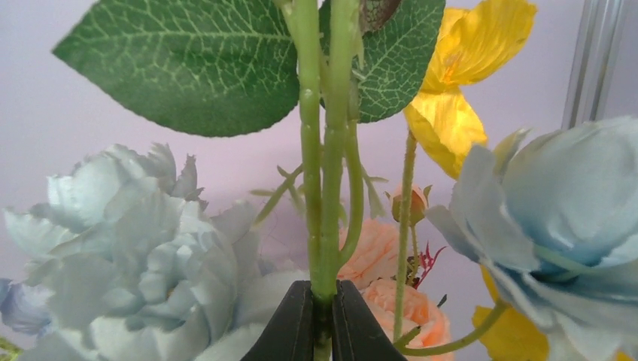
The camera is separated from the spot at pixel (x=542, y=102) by 42.2 cm.
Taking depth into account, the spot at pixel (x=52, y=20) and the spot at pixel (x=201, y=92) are 39.6 cm apart.
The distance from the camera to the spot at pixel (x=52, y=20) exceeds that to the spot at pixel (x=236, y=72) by 26.3 cm.
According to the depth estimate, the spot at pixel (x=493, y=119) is 41.6 cm from the camera.
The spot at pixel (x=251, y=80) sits 7.2 cm from the camera.
